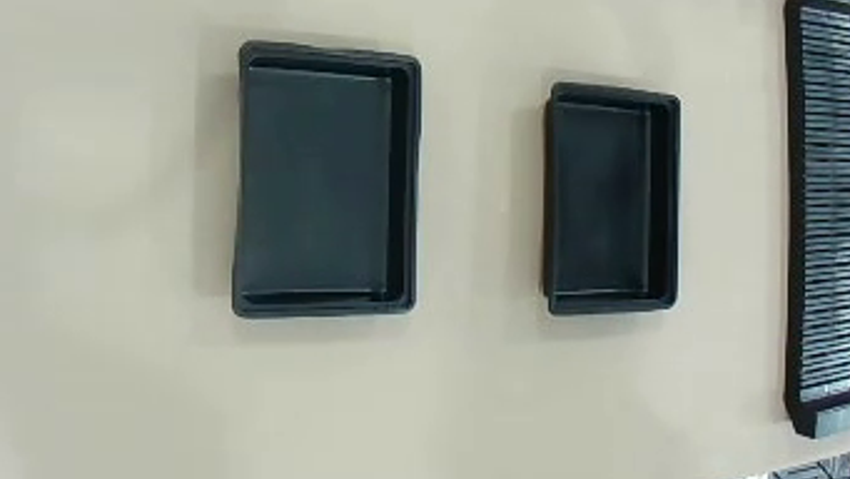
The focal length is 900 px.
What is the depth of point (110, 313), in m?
0.600
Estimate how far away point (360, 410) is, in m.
0.687
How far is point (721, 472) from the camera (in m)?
0.863
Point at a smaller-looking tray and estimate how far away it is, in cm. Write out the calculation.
Pixel: (609, 240)
Endpoints: (609, 311), (614, 89)
Span in the image = sqrt((614 - 609)^2 + (311 - 89)^2) = 222 px
True span ≈ 18.8 cm
Distance = focal length * true span / span in the image = 900 * 18.8 / 222 = 76.2 cm
